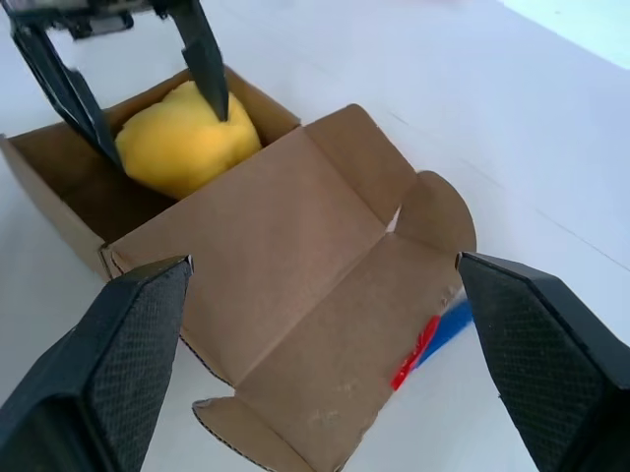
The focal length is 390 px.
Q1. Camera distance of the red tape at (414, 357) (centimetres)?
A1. 21.7cm

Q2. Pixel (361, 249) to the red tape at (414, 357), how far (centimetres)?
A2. 7.5cm

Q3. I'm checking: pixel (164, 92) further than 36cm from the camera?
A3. no

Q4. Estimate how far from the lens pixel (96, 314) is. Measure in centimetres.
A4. 6.6cm

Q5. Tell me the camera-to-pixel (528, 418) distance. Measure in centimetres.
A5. 7.2cm

